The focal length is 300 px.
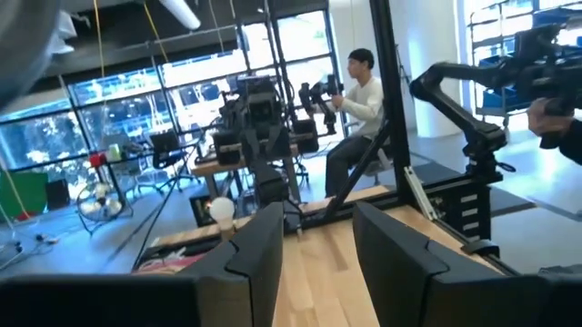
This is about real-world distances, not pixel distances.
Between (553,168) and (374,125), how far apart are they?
2011 mm

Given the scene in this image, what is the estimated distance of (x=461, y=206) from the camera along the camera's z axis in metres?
0.83

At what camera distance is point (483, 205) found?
2.730 ft

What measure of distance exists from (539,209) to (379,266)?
9.212 ft

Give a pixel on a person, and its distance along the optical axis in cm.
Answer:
(361, 108), 219.3 cm

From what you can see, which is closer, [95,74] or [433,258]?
[433,258]

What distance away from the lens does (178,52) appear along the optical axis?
4194 mm

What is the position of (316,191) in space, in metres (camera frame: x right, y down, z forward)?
(0.262, 0.271, 3.240)

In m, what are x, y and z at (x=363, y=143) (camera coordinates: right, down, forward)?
(0.557, -0.186, 2.337)

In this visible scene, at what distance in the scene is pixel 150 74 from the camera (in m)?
4.21

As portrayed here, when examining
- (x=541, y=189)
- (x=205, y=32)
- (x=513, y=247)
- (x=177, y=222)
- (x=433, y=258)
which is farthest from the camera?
(x=205, y=32)

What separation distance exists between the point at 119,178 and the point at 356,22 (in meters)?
3.92

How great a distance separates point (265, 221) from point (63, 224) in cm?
517.0

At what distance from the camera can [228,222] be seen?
2.337 ft

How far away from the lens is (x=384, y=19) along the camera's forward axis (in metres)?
0.69

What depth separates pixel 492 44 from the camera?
3950 mm

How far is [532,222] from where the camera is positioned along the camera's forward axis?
206.0cm
